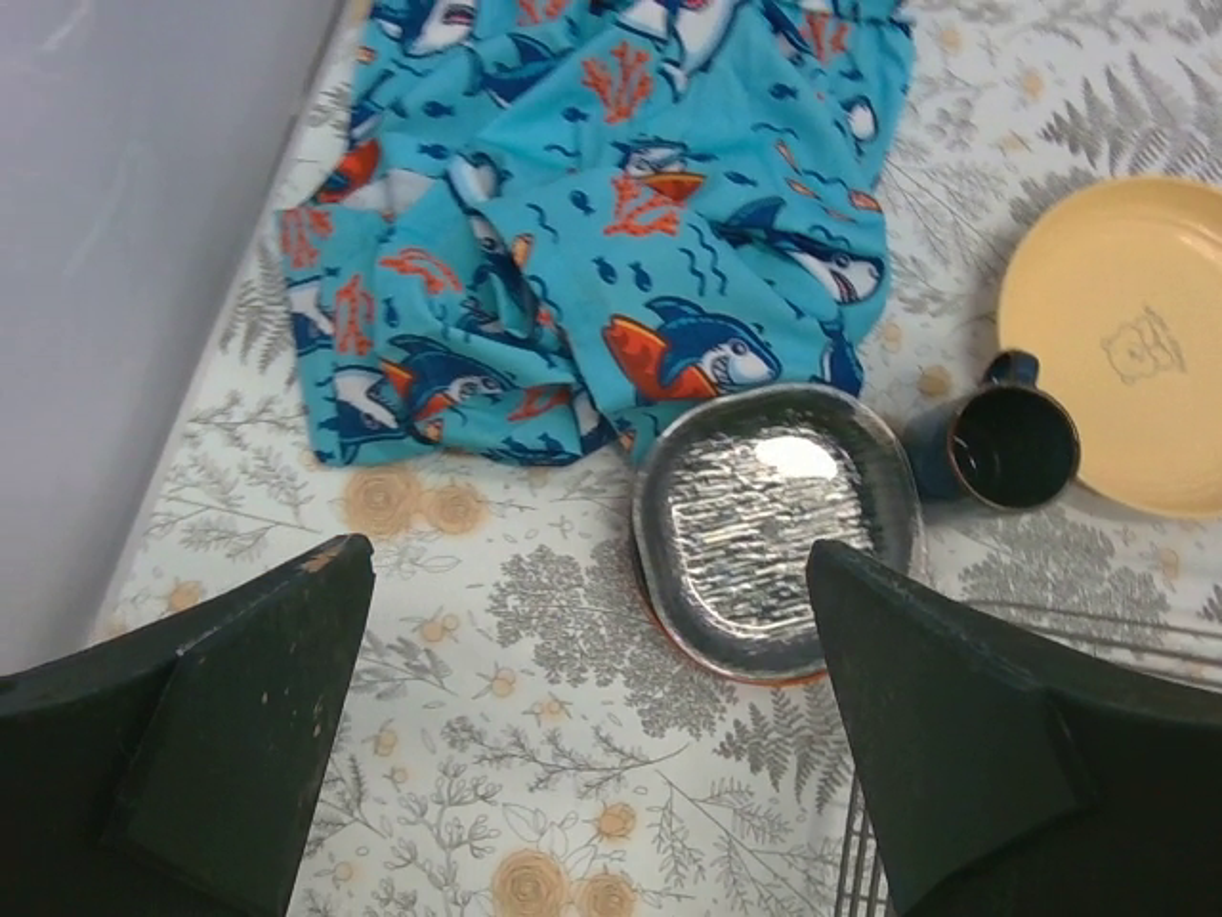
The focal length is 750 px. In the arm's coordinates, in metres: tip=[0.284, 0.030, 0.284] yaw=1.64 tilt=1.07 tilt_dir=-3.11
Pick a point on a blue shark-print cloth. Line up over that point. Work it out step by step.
Blue shark-print cloth: at (596, 218)
Going straight down, the gripper lands at: (564, 592)
Gap right in the image ≈ 0.013 m
Gap up in the image ≈ 0.177 m
Image right, in the arm's axes = (cos(yaw), sin(yaw)) = (cos(1.64), sin(1.64)) = (-0.069, 0.998)
Image up, in the arm's axes = (-sin(yaw), cos(yaw)) = (-0.998, -0.069)
Move = gap right * image right + gap up * image up = 0.013 * (-0.069, 0.998) + 0.177 * (-0.998, -0.069) = (-0.178, 0.001) m
Target = tip + move = (0.284, 0.030) + (-0.178, 0.001) = (0.106, 0.031) m
Length of the move = sqrt((-0.178)^2 + 0.001^2) = 0.178 m
Lined up to begin with (within 0.02 m)? 0.178 >= 0.02, so no
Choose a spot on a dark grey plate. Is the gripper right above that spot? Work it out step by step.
Dark grey plate: at (760, 472)
Going straight down, the gripper lands at: (564, 592)
Gap right in the image ≈ 0.102 m
Gap up in the image ≈ 0.061 m
Image right, in the arm's axes = (cos(yaw), sin(yaw)) = (cos(1.64), sin(1.64)) = (-0.069, 0.998)
Image up, in the arm's axes = (-sin(yaw), cos(yaw)) = (-0.998, -0.069)
Move = gap right * image right + gap up * image up = 0.102 * (-0.069, 0.998) + 0.061 * (-0.998, -0.069) = (-0.068, 0.098) m
Target = tip + move = (0.284, 0.030) + (-0.068, 0.098) = (0.216, 0.128) m
Length of the move = sqrt((-0.068)^2 + 0.098^2) = 0.119 m
Lined up (within 0.02 m)? 0.119 >= 0.02, so no
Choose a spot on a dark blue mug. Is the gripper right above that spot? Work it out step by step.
Dark blue mug: at (999, 447)
Going straight down, the gripper lands at: (564, 592)
Gap right in the image ≈ 0.231 m
Gap up in the image ≈ 0.075 m
Image right, in the arm's axes = (cos(yaw), sin(yaw)) = (cos(1.64), sin(1.64)) = (-0.069, 0.998)
Image up, in the arm's axes = (-sin(yaw), cos(yaw)) = (-0.998, -0.069)
Move = gap right * image right + gap up * image up = 0.231 * (-0.069, 0.998) + 0.075 * (-0.998, -0.069) = (-0.091, 0.225) m
Target = tip + move = (0.284, 0.030) + (-0.091, 0.225) = (0.193, 0.255) m
Length of the move = sqrt((-0.091)^2 + 0.225^2) = 0.243 m
Lined up (within 0.02 m)? 0.243 >= 0.02, so no
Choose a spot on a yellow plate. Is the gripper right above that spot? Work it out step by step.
Yellow plate: at (1114, 281)
Going straight down, the gripper lands at: (564, 592)
Gap right in the image ≈ 0.325 m
Gap up in the image ≈ 0.182 m
Image right, in the arm's axes = (cos(yaw), sin(yaw)) = (cos(1.64), sin(1.64)) = (-0.069, 0.998)
Image up, in the arm's axes = (-sin(yaw), cos(yaw)) = (-0.998, -0.069)
Move = gap right * image right + gap up * image up = 0.325 * (-0.069, 0.998) + 0.182 * (-0.998, -0.069) = (-0.204, 0.312) m
Target = tip + move = (0.284, 0.030) + (-0.204, 0.312) = (0.080, 0.342) m
Length of the move = sqrt((-0.204)^2 + 0.312^2) = 0.373 m
Lined up (within 0.02 m)? 0.373 >= 0.02, so no
